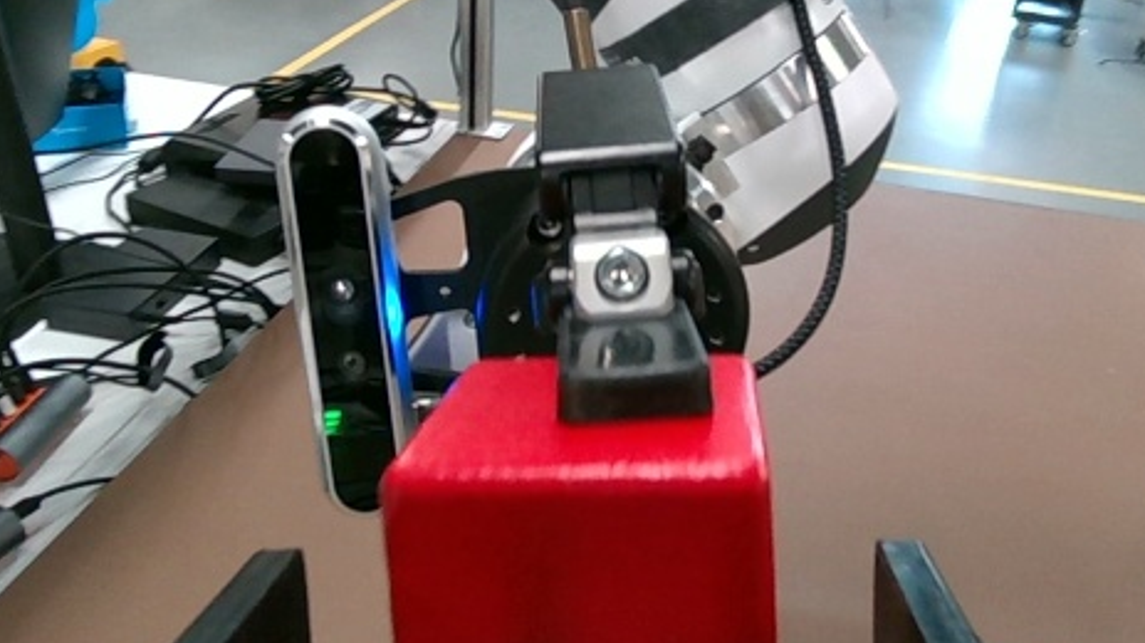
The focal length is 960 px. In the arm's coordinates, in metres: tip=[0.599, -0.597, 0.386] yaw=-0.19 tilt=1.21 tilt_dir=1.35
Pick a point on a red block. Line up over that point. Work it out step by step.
Red block: pixel (582, 574)
Where the gripper would land: (595, 563)
Error right in the image ≈ -0.002 m
Error up in the image ≈ -0.019 m
Image right, in the arm's axes = (cos(yaw), sin(yaw)) = (cos(-0.19), sin(-0.19)) = (0.982, -0.189)
Image up, in the arm's axes = (-sin(yaw), cos(yaw)) = (0.189, 0.982)
Move = error right × image right + error up × image up = -0.002 × (0.982, -0.189) + (-0.019) × (0.189, 0.982) = (-0.006, -0.018) m
Target = tip + move = (0.599, -0.597) + (-0.006, -0.018) = (0.593, -0.615) m
Length of the move = √((-0.006)² + (-0.018)²) = 0.019 m
Lined up before the move (within 0.02 m)? 0.019 < 0.02, so yes
